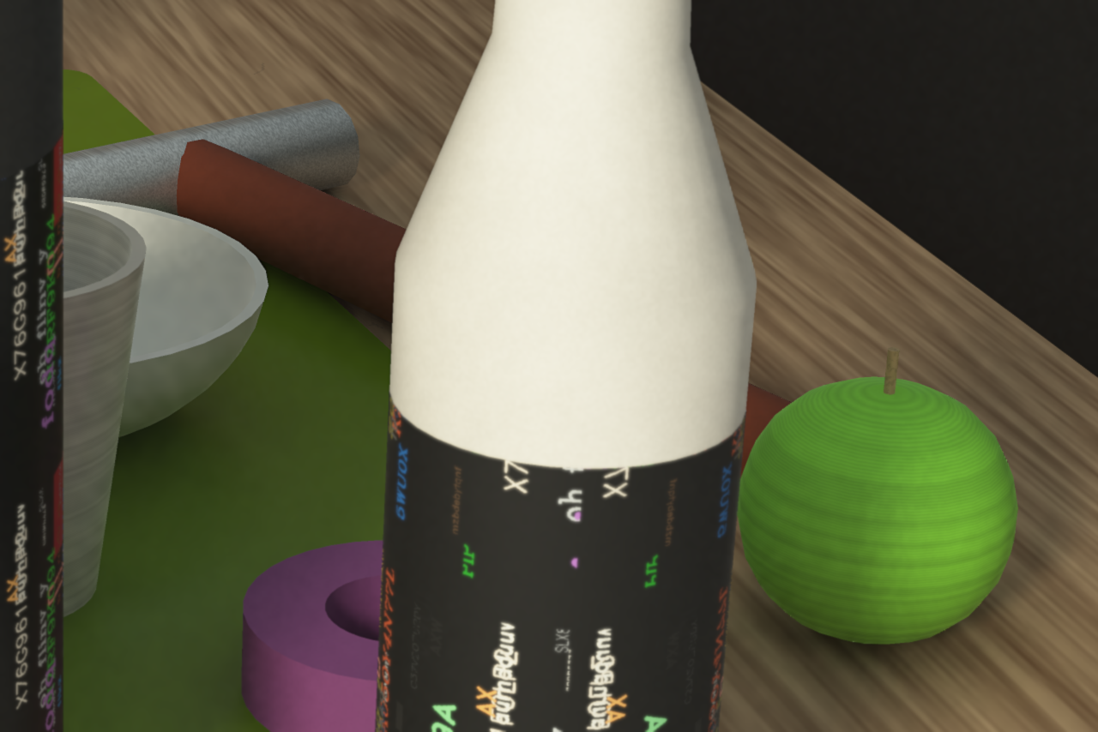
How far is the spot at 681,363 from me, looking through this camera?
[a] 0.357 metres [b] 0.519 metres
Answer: [b]
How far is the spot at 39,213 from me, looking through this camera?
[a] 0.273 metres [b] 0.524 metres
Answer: [b]
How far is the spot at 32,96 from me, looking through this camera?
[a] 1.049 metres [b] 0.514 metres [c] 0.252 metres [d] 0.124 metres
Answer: [b]
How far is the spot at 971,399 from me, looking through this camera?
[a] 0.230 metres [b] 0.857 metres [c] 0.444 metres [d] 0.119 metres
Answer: [b]
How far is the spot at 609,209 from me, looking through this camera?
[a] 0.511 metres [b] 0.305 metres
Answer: [a]
